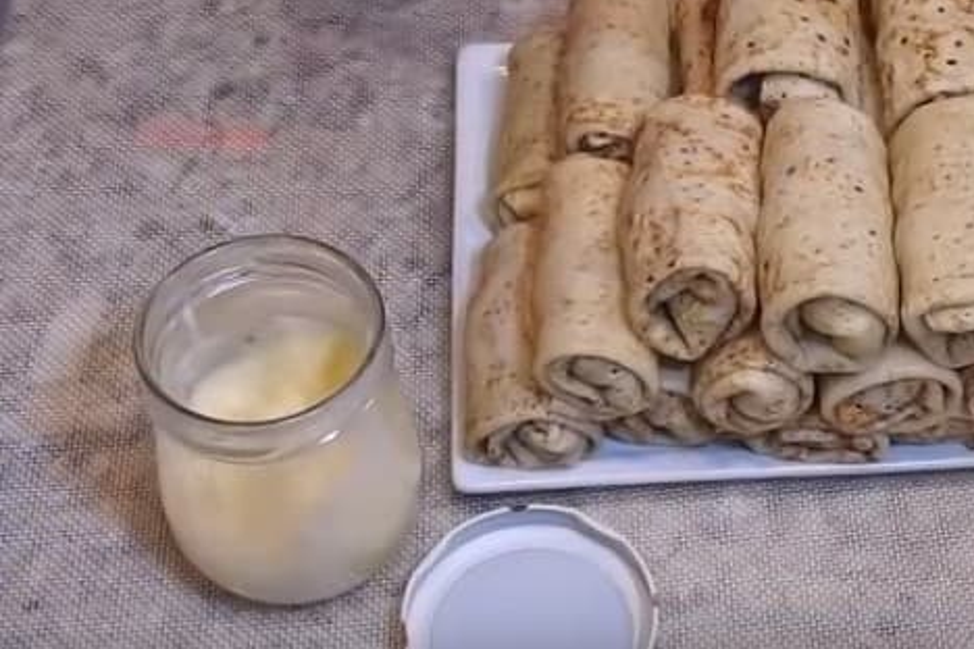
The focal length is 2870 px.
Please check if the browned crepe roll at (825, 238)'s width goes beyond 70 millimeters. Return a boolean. false
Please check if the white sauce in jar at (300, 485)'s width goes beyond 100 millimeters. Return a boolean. false
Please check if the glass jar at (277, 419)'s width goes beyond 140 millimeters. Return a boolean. false
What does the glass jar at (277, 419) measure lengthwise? 102 millimeters
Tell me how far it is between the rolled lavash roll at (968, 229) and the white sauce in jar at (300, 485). 201 millimeters
